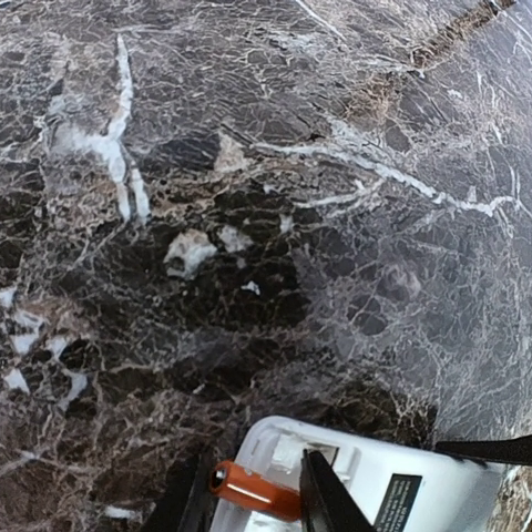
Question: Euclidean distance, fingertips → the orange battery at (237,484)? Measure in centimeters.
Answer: 1.3 centimetres

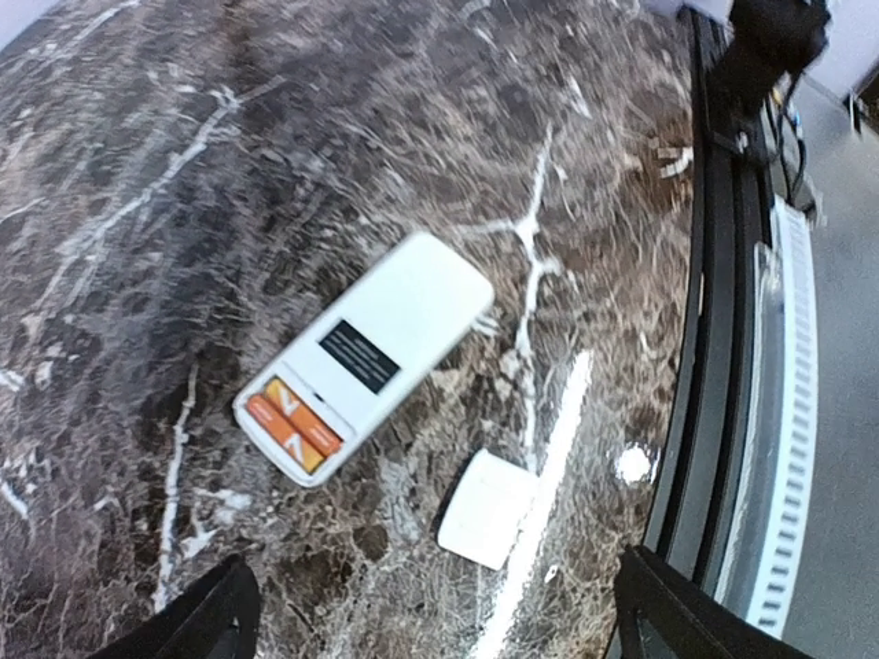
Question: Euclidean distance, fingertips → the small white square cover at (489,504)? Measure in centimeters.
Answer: 12.0 centimetres

